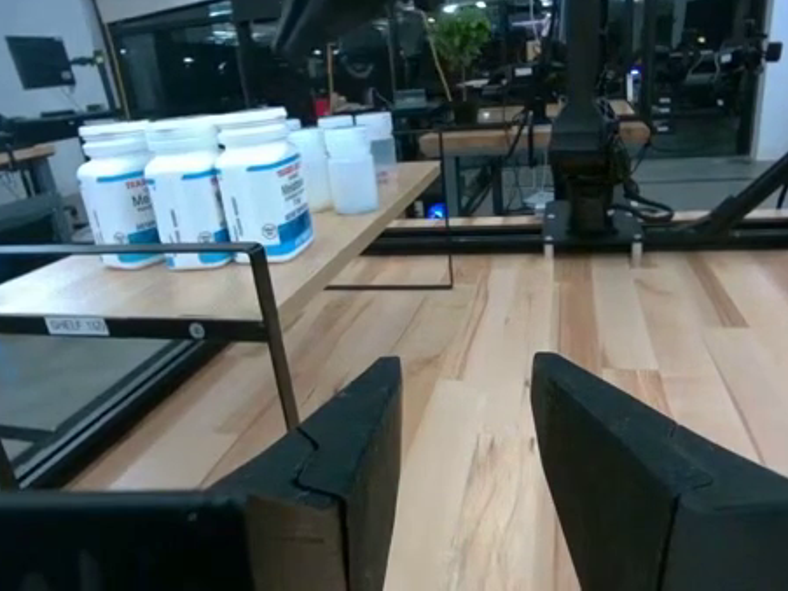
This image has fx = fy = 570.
Prompt: With the gripper opened to 60 mm, will the white bottle at x=257, y=161 fit between the fingers? Return a boolean.
Response: true

Prompt: How much does the white bottle at x=257, y=161 measure along its longest side in millimeters? Leave out the unit.
Response: 83

Prompt: Length of the straight line joining the label at x=63, y=326 and the white bottle at x=257, y=161 in millimeters? Leave out the unit.
Response: 124

Prompt: Camera distance of the label at x=63, y=326 in millimeters? Leave out the unit.
Response: 269

